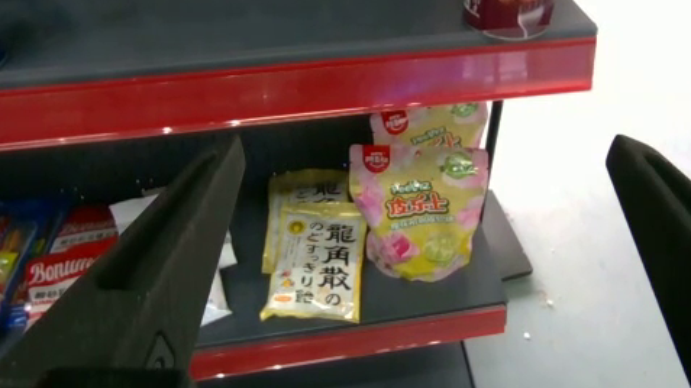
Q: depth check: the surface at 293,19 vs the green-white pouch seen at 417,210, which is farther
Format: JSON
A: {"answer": "green-white pouch seen at 417,210"}
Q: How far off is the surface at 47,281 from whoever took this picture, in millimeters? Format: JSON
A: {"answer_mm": 706}
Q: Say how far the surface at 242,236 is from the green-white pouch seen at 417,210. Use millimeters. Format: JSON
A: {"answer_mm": 298}
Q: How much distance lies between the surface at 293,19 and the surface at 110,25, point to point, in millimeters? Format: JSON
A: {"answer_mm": 145}
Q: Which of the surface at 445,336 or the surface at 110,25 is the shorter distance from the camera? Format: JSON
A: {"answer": "surface at 110,25"}
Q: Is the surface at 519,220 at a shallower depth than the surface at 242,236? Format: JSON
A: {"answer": false}
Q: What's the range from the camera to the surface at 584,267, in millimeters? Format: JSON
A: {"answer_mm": 1269}
